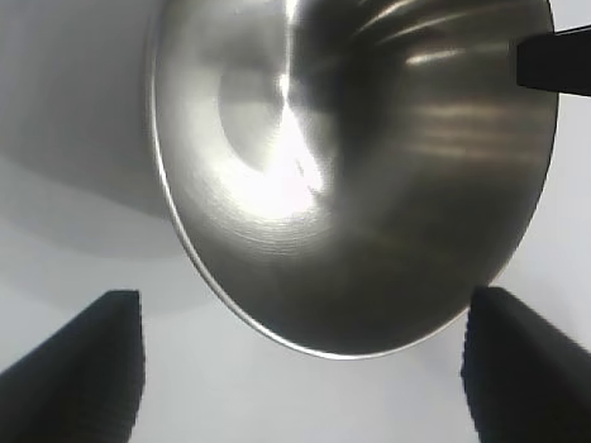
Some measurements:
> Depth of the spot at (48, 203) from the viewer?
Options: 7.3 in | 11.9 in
11.9 in
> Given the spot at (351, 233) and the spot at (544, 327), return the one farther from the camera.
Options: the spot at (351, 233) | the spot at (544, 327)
the spot at (351, 233)
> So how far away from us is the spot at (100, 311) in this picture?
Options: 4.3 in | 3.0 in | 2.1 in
4.3 in
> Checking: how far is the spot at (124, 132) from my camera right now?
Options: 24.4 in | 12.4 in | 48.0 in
12.4 in
